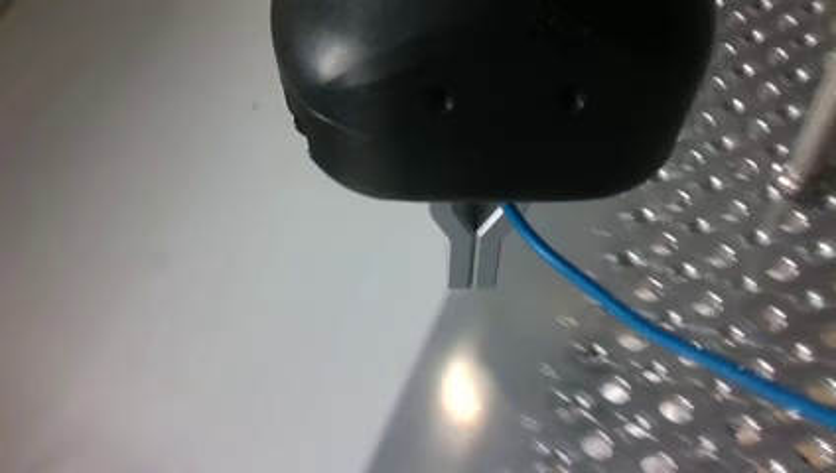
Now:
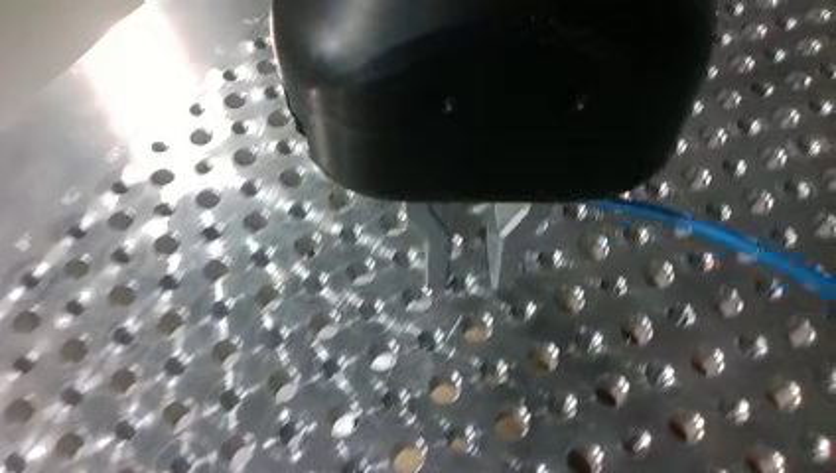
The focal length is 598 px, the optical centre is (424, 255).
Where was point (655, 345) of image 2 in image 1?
out of view
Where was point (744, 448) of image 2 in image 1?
out of view
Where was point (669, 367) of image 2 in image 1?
out of view
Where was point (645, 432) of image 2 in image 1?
out of view
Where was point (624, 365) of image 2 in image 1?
out of view
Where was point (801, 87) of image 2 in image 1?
out of view
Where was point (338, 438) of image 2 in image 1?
out of view
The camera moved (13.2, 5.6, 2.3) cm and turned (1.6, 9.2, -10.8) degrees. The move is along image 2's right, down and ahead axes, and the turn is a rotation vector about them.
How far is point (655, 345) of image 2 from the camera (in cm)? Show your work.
In image 1: out of view, so can't triangulate
Depth by eye: about 17.0 cm
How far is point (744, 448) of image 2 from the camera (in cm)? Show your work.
In image 1: out of view, so can't triangulate
Depth by eye: about 15.4 cm
